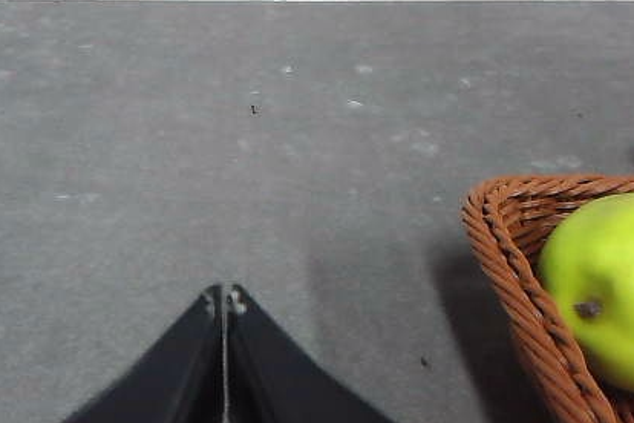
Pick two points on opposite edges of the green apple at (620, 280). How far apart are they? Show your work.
Physical span ≈ 6.8 cm
Opposite edges: (620, 195), (620, 386)
Apparent span = 386 - 195 = 191 px
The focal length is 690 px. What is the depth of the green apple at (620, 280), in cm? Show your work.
Distance = focal length × physical span / apparent span = 690 × 6.8 / 191 = 24.6 cm
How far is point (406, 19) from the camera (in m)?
0.70
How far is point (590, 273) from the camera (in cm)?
24.0
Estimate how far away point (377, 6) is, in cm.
73.9
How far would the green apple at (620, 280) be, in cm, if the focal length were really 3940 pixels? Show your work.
Distance = focal length × physical span / apparent span = 3940 × 6.8 / 191 = 140.3 cm
